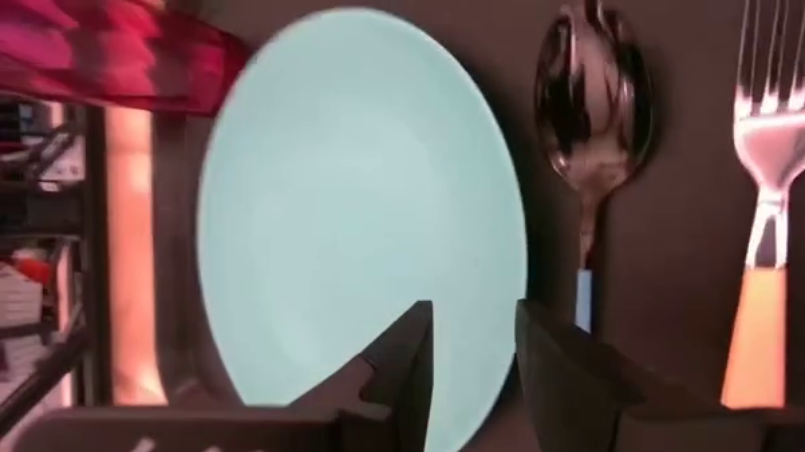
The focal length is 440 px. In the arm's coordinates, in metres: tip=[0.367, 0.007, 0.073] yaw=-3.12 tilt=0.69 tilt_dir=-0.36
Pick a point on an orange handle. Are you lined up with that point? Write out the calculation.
Orange handle: at (754, 381)
Spot straight below the gripper: (578, 270)
Error right in the picture ≈ 0.058 m
Error up in the picture ≈ -0.029 m
Picture right, in the arm's axes = (cos(yaw), sin(yaw)) = (cos(-3.12), sin(-3.12)) = (-1.000, -0.022)
Picture up, in the arm's axes = (-sin(yaw), cos(yaw)) = (0.022, -1.000)
Move = error right × picture right + error up × picture up = 0.058 × (-1.000, -0.022) + (-0.029) × (0.022, -1.000) = (-0.059, 0.028) m
New position = tip + move = (0.367, 0.007) + (-0.059, 0.028) = (0.308, 0.035) m
Length of the move = √((-0.059)² + 0.028²) = 0.065 m
Lined up (within 0.02 m)? 0.065 ≥ 0.02, so no
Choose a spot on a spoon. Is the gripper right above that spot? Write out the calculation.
Spoon: at (594, 86)
Spot straight below the gripper: (578, 270)
Error right in the picture ≈ 0.005 m
Error up in the picture ≈ 0.068 m
Picture right, in the arm's axes = (cos(yaw), sin(yaw)) = (cos(-3.12), sin(-3.12)) = (-1.000, -0.022)
Picture up, in the arm's axes = (-sin(yaw), cos(yaw)) = (0.022, -1.000)
Move = error right × picture right + error up × picture up = 0.005 × (-1.000, -0.022) + 0.068 × (0.022, -1.000) = (-0.004, -0.068) m
New position = tip + move = (0.367, 0.007) + (-0.004, -0.068) = (0.363, -0.061) m
Length of the move = √((-0.004)² + (-0.068)²) = 0.068 m
Lined up (within 0.02 m)? 0.068 ≥ 0.02, so no
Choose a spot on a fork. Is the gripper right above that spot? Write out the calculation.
Fork: at (784, 118)
Spot straight below the gripper: (578, 270)
Error right in the picture ≈ 0.060 m
Error up in the picture ≈ 0.054 m
Picture right, in the arm's axes = (cos(yaw), sin(yaw)) = (cos(-3.12), sin(-3.12)) = (-1.000, -0.022)
Picture up, in the arm's axes = (-sin(yaw), cos(yaw)) = (0.022, -1.000)
Move = error right × picture right + error up × picture up = 0.060 × (-1.000, -0.022) + 0.054 × (0.022, -1.000) = (-0.059, -0.055) m
New position = tip + move = (0.367, 0.007) + (-0.059, -0.055) = (0.308, -0.048) m
Length of the move = √((-0.059)² + (-0.055)²) = 0.081 m
Lined up (within 0.02 m)? 0.081 ≥ 0.02, so no
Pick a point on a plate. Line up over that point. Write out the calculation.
Plate: at (362, 213)
Spot straight below the gripper: (578, 270)
Error right in the picture ≈ -0.118 m
Error up in the picture ≈ 0.019 m
Picture right, in the arm's axes = (cos(yaw), sin(yaw)) = (cos(-3.12), sin(-3.12)) = (-1.000, -0.022)
Picture up, in the arm's axes = (-sin(yaw), cos(yaw)) = (0.022, -1.000)
Move = error right × picture right + error up × picture up = -0.118 × (-1.000, -0.022) + 0.019 × (0.022, -1.000) = (0.118, -0.016) m
New position = tip + move = (0.367, 0.007) + (0.118, -0.016) = (0.485, -0.009) m
Length of the move = √(0.118² + (-0.016)²) = 0.119 m
Already lined up (within 0.02 m)? 0.119 ≥ 0.02, so no
